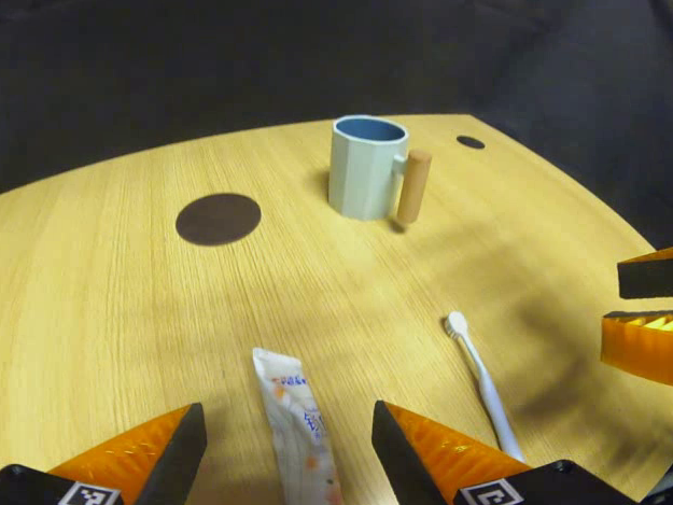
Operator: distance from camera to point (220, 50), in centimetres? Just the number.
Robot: 36.4
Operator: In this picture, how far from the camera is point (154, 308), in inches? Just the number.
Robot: 9.3
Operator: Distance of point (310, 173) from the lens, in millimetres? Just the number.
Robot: 397
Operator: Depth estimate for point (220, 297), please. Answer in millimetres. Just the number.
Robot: 253
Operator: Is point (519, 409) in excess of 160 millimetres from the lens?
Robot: Yes
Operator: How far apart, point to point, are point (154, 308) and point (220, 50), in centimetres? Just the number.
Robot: 38.0
